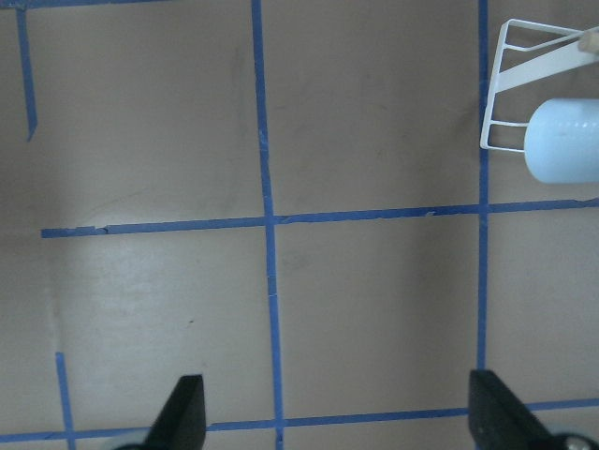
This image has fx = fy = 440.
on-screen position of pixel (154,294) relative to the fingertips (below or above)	above
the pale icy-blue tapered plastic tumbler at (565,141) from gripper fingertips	12.2 in
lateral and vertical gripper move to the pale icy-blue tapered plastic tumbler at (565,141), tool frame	right 8.0 in; up 4.1 in
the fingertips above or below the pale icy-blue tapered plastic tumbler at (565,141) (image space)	below
